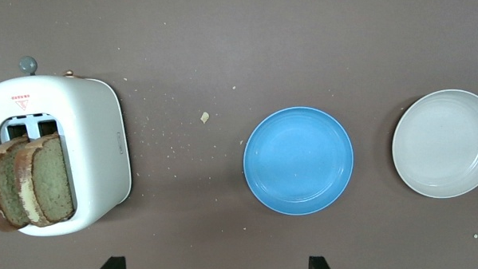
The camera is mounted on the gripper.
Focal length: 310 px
is the bread slice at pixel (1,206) down or up from the blue plate at pixel (298,152) in the frame
=> down
Would getting the bread slice to the blue plate at pixel (298,152) involve moving it closer to the camera or farther from the camera?
=> farther
Does the toaster have to shift right or left so it's in the horizontal middle of the photo?
=> right
Which way must the bread slice move to be centred horizontally in the photo, right or left?
=> right
The toaster is where the blue plate at pixel (298,152) has to end up. Which way does it move, left or right?
=> left
Along the gripper's pointing axis, does a displacement of 0.4 metres bring the fingertips beyond the plane level with the toaster?
=> yep
